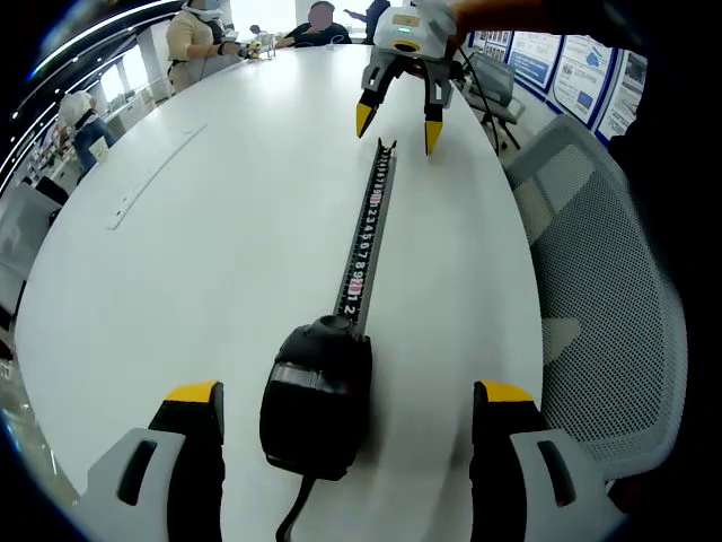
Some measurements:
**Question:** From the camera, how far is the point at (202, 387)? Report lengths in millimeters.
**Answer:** 84 mm

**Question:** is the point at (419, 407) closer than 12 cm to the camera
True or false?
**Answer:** false

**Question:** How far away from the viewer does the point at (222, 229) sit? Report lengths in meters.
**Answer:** 0.229 m

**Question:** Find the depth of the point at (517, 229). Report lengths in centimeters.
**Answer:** 25.0 cm

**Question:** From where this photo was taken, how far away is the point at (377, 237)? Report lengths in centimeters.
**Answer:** 22.5 cm

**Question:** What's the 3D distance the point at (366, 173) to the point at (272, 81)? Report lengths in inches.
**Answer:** 22.4 in

